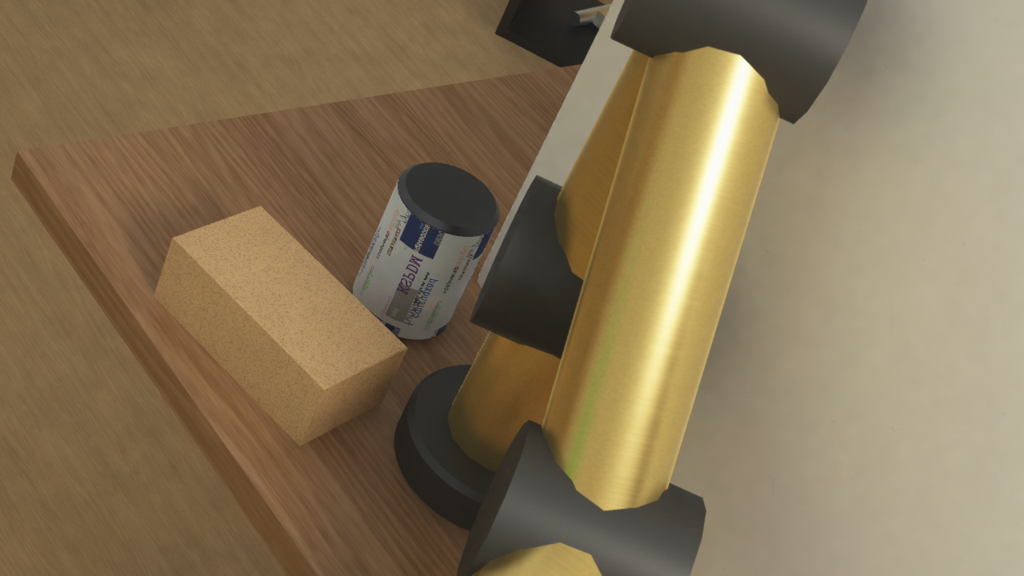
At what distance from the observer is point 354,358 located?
1023mm

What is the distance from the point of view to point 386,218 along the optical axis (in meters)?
1.098

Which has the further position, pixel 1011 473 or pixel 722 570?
pixel 722 570

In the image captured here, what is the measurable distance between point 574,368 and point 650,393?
4.4cm

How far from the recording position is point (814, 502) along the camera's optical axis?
35.93 inches

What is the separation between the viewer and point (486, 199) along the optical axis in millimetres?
1106

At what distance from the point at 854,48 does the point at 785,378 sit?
0.193 metres

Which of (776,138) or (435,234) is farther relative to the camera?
(435,234)

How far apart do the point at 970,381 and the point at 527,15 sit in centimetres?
214.1

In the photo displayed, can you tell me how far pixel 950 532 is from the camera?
32.59 inches

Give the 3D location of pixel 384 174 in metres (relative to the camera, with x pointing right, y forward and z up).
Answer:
(-0.101, 1.270, 0.090)

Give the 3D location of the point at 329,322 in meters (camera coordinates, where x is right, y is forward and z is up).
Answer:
(-0.118, 1.039, -0.022)

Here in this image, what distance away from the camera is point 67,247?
3.634 feet

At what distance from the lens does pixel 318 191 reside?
48.19 inches

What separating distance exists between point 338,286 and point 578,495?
295 mm

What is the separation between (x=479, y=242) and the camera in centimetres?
108.8

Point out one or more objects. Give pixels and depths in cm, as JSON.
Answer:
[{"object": "box", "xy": [279, 323], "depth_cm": 102.0}]

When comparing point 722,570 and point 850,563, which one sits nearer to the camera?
point 850,563
